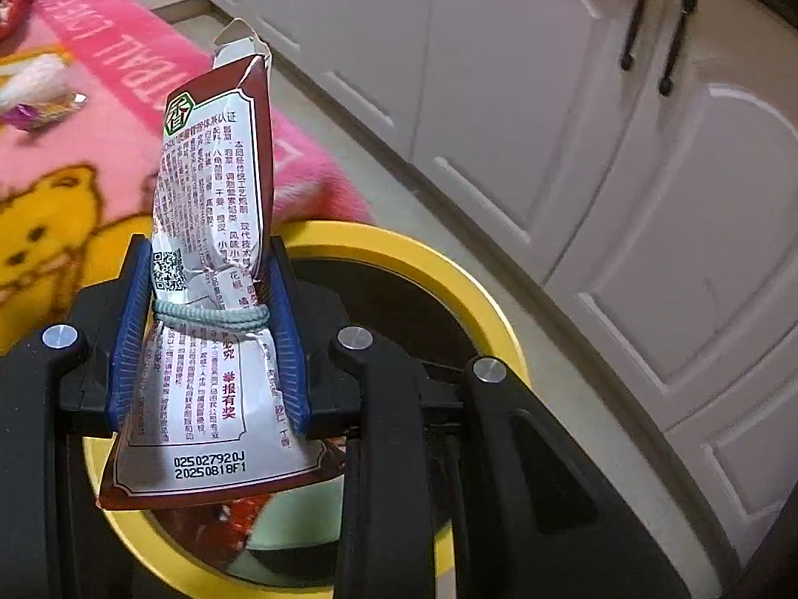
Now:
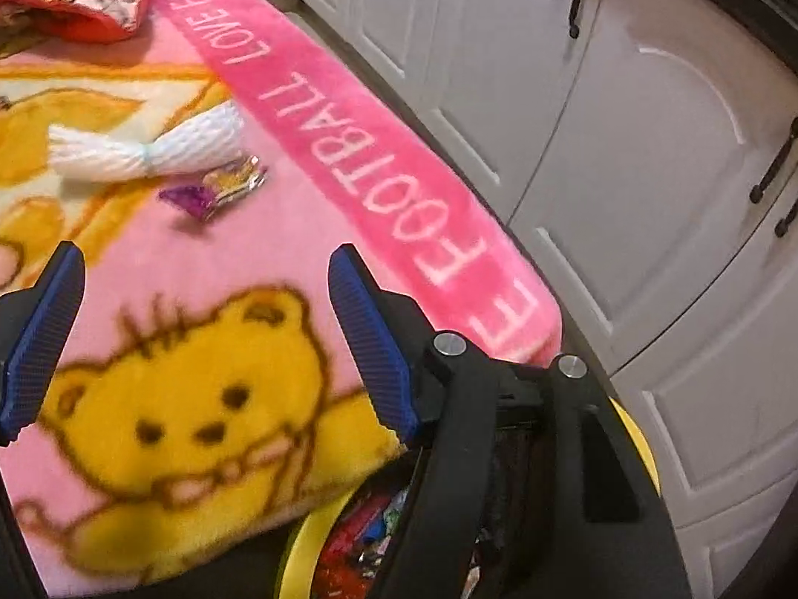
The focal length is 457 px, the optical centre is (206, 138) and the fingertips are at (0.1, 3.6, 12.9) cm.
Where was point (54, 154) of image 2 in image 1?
out of view
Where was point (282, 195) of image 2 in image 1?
[94, 112]
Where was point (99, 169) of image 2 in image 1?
out of view
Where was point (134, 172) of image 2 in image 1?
out of view
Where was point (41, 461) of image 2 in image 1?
out of view
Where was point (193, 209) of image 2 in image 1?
[28, 129]
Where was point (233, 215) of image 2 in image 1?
[58, 129]
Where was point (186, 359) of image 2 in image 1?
[9, 217]
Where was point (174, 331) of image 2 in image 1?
[5, 202]
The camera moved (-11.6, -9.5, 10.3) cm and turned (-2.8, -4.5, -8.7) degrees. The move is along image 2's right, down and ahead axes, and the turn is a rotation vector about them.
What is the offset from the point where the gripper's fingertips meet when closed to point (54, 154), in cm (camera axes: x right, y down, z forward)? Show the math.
Match in image 1: out of view, so can't triangulate
Estimated depth ≈ 29.9 cm
Right of the camera ≈ -10.3 cm
Down from the camera ≈ 1.1 cm
From the fingertips = (right, down, depth) − fingertips = (-10.3, 1.1, 29.9) − (0.1, 3.6, 12.9) = (-10.4, -2.5, 17.0) cm
Is that point where the fingertips would close? no
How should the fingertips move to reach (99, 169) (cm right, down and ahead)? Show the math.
Match in image 1: out of view, so can't triangulate
Estimated depth ≈ 30.3 cm
Right of the camera = (x − centre x) × depth / focal length = (99 − 206) × 30.3 / 457 = -7.1 cm
Down from the camera = (y − centre y) × depth / focal length = (169 − 138) × 30.3 / 457 = 2.1 cm
From the fingertips = (right, down, depth) − fingertips = (-7.1, 2.1, 30.3) − (0.1, 3.6, 12.9) = (-7.2, -1.5, 17.4) cm
Is that point where the fingertips would close? no
